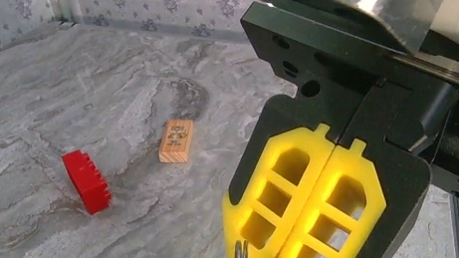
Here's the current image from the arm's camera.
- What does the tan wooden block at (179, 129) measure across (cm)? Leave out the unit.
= 3.3
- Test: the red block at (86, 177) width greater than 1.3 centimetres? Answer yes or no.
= yes
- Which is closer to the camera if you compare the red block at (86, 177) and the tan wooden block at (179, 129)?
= red block
